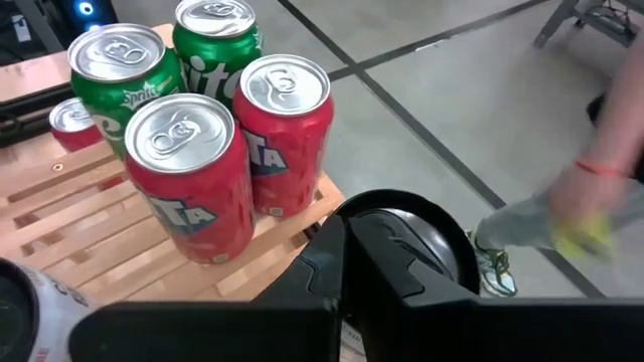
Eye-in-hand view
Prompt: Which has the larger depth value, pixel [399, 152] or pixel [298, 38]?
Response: pixel [298, 38]

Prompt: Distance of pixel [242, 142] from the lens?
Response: 0.18 m

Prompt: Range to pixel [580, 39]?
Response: 2.44 m

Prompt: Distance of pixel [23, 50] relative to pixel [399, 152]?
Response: 1.85 m

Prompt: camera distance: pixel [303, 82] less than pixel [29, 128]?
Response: yes

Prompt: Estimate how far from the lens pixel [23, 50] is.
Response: 1.50 m

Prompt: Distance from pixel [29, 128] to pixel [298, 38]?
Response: 1.87 m

